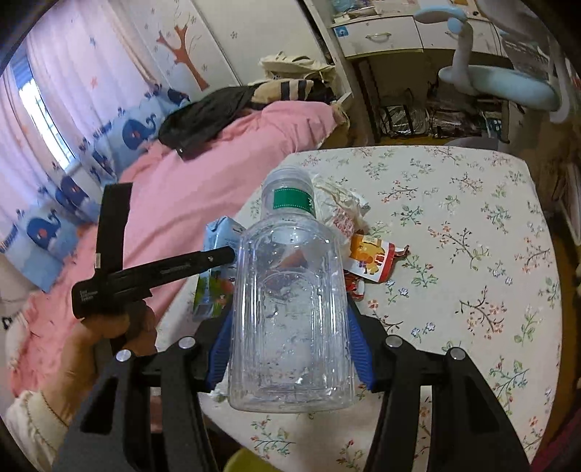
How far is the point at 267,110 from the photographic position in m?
0.660

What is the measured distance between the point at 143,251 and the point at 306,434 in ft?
1.283

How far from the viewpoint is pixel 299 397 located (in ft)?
0.241

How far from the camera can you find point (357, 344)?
82mm

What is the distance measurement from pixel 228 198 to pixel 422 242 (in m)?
0.355

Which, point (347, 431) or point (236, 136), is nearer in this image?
point (347, 431)

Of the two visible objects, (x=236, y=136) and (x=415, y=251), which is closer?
(x=415, y=251)

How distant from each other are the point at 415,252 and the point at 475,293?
0.083 m

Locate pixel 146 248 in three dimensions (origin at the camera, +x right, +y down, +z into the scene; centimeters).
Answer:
(-27.1, 2.2, 35.8)

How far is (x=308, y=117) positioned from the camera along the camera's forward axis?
60.1 centimetres

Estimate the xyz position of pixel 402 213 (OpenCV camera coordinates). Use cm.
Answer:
(14.4, -3.0, 26.2)

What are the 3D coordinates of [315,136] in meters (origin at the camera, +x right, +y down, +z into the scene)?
(0.069, -0.279, 0.583)

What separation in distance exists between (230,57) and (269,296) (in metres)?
1.493

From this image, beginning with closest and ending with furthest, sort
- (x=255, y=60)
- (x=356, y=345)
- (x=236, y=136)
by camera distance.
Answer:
1. (x=356, y=345)
2. (x=236, y=136)
3. (x=255, y=60)

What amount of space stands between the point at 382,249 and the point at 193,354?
0.202 meters

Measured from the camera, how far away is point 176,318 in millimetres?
280

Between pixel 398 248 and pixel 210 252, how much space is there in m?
0.195

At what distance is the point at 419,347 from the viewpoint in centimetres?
15.0

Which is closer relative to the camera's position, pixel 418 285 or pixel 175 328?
pixel 418 285

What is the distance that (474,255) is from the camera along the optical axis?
179 millimetres

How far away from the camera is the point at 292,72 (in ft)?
2.754

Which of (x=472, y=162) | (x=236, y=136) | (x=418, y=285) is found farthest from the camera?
(x=236, y=136)

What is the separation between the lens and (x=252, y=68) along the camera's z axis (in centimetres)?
103.8
